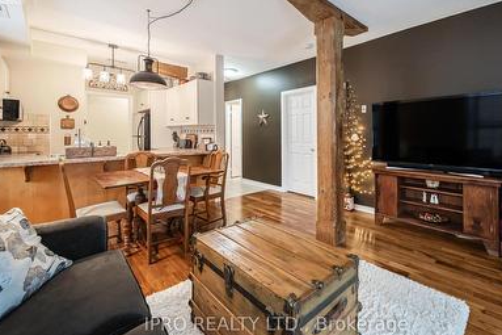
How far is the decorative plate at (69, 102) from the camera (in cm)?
418.0
